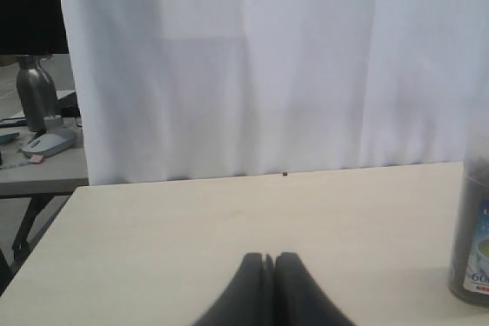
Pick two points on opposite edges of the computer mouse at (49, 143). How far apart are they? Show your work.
Actual size ~ 11.5 cm
Endpoints: (25, 154), (74, 132)
Size in the image = sqrt((74 - 25)**2 + (154 - 132)**2) = 54 px
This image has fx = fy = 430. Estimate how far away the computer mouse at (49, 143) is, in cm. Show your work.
Distance from the camera = focal length * actual size / size in the image = 430 * 11.5 / 54 = 91.6 cm
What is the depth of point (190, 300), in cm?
43.0
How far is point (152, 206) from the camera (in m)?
0.611
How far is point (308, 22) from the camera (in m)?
0.595
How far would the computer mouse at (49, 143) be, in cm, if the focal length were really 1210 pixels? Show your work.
Distance from the camera = focal length * actual size / size in the image = 1210 * 11.5 / 54 = 257.7 cm
